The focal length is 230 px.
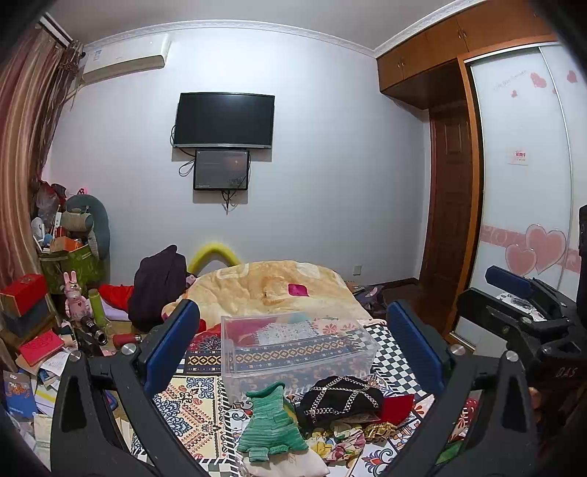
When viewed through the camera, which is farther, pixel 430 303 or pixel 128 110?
pixel 430 303

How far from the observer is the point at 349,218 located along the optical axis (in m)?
1.957

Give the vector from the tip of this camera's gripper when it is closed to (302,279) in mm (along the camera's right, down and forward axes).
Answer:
(37, 155, 872)

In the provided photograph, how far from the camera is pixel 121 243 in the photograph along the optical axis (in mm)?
1397

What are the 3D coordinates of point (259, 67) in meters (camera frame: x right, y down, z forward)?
(-0.282, -1.391, 1.455)

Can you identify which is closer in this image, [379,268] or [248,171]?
[248,171]

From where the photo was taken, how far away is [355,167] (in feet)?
6.176

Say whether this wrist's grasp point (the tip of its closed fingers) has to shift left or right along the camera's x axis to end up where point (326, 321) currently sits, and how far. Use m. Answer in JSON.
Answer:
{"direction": "right", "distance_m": 0.071}

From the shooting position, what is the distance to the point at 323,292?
96.0 cm

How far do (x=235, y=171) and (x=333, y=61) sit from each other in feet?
4.670

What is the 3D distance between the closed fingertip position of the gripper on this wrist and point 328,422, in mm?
233

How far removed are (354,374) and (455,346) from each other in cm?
33.2

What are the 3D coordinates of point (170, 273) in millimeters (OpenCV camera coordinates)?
(-557, 164, 897)

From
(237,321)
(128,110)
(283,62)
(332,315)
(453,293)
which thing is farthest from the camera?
(453,293)

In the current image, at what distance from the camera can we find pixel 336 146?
5.874 ft

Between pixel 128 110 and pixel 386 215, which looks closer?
pixel 128 110

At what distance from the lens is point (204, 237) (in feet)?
5.303

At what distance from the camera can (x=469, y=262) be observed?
1112 mm

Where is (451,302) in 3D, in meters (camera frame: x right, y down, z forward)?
(1.586, 0.662, 1.798)

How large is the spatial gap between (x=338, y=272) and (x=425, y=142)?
177.0cm

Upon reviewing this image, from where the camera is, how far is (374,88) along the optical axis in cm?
178.9

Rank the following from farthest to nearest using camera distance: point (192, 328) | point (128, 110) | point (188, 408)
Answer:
point (128, 110) > point (188, 408) > point (192, 328)

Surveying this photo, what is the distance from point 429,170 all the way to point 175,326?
105.33 inches

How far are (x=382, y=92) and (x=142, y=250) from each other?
102.95 inches

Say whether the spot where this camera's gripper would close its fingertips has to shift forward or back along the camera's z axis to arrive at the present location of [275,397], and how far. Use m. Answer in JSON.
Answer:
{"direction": "forward", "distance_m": 0.107}

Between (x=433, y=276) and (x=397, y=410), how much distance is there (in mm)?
2330

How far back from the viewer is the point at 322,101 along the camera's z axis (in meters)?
1.672
